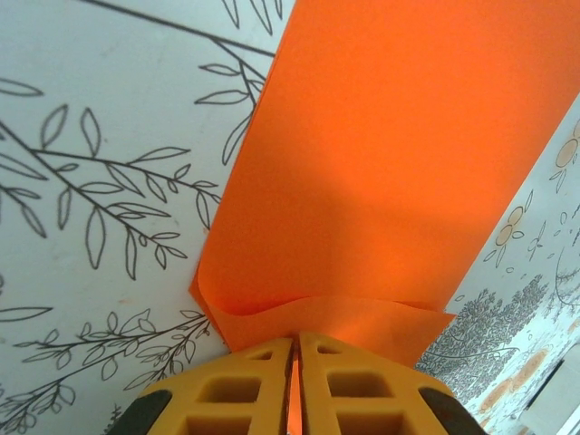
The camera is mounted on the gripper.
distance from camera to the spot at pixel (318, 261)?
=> It's about 8 cm away.
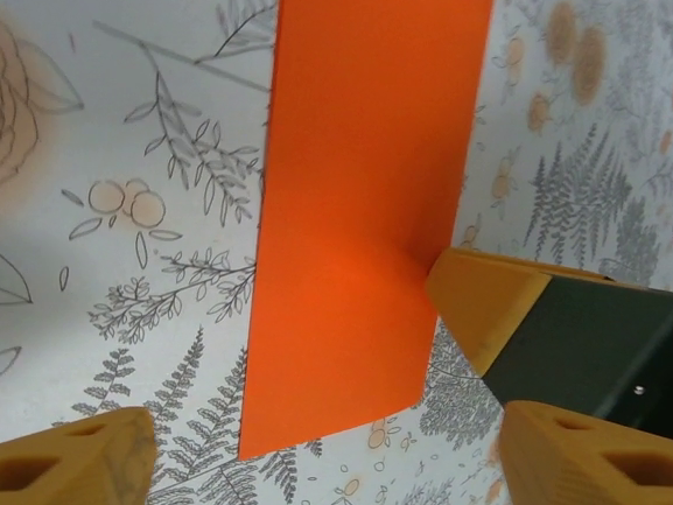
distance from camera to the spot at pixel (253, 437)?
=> It's about 16 cm away.
